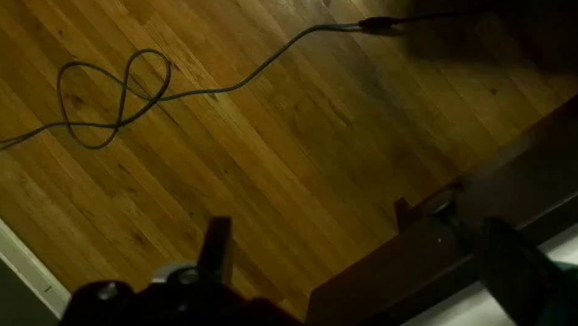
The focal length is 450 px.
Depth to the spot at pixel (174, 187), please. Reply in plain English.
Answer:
Roughly 1.50 meters from the viewpoint.
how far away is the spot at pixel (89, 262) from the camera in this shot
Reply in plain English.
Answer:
1.63 meters.
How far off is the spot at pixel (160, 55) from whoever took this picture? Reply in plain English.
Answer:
Maybe 1.40 meters.
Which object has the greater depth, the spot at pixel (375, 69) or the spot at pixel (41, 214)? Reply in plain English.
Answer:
I think the spot at pixel (41, 214).
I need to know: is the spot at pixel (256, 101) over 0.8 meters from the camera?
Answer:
yes
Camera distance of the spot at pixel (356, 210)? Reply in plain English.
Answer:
Roughly 1.42 meters.
